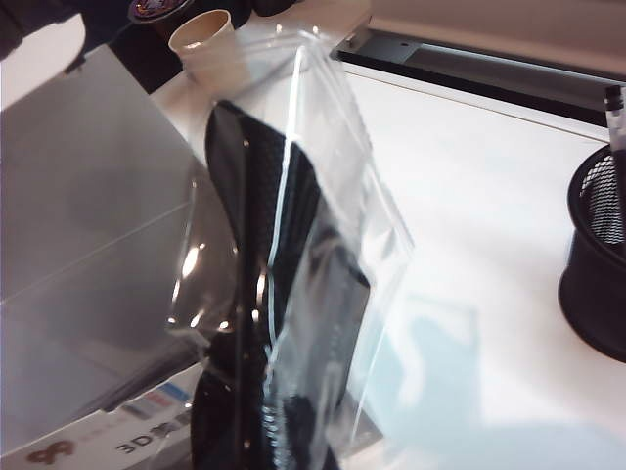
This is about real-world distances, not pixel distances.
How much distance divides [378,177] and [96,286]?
10.13 inches

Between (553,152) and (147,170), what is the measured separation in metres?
0.323

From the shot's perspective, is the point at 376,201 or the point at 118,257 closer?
the point at 118,257

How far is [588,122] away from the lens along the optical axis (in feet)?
1.223

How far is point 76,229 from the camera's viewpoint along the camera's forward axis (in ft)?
0.605

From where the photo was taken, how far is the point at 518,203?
0.346 m

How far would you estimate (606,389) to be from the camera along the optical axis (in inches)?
10.02

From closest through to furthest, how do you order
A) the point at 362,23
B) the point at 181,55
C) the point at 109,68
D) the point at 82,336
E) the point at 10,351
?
1. the point at 109,68
2. the point at 10,351
3. the point at 82,336
4. the point at 181,55
5. the point at 362,23

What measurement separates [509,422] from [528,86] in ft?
1.005

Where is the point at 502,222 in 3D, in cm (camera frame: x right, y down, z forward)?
(14.0, -0.8, 34.1)

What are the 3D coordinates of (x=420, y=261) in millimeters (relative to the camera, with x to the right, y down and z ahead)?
(78, 22, 343)

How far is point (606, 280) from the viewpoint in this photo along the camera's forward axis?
9.45 inches

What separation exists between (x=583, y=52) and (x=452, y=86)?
0.122 metres

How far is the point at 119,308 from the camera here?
0.225 m

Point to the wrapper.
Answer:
[294, 246]

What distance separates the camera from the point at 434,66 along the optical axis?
0.484 meters

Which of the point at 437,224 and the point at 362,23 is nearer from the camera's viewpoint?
the point at 437,224

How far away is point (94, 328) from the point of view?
0.736ft
